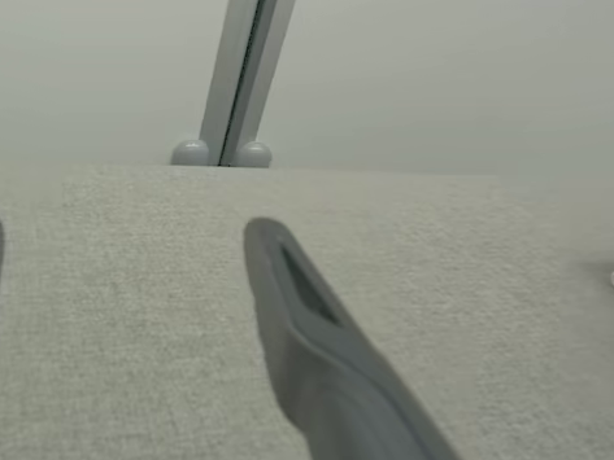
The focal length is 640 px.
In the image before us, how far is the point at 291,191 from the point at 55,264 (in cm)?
14.8

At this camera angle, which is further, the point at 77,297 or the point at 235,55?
the point at 235,55

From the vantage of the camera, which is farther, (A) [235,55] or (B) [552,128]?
(B) [552,128]

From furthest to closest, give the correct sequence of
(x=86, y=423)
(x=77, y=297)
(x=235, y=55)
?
(x=235, y=55) → (x=77, y=297) → (x=86, y=423)

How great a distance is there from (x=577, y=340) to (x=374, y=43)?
17.76 inches

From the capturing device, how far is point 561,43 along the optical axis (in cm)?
75.7

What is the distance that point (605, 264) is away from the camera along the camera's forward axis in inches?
13.88

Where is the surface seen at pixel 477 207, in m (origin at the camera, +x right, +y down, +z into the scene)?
(0.091, -0.014, 0.386)

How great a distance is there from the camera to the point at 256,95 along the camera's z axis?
2.148ft

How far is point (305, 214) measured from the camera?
1.079ft

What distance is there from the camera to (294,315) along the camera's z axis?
0.283 ft

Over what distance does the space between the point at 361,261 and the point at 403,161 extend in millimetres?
490

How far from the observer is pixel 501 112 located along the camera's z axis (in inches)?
30.75

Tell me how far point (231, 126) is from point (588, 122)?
433mm

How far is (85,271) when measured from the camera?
0.783ft

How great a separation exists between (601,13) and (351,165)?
30.4 centimetres

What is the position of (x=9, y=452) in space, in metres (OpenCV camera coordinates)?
(-0.079, 0.061, 0.163)

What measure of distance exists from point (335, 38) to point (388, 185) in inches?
12.21

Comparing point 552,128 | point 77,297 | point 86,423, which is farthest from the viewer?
point 552,128

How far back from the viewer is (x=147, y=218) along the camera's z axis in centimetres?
28.6

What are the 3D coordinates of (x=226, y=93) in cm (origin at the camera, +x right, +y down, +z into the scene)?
(-7.9, -13.9, 63.8)

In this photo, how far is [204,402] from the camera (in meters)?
0.199

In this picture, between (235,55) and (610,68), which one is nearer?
(235,55)
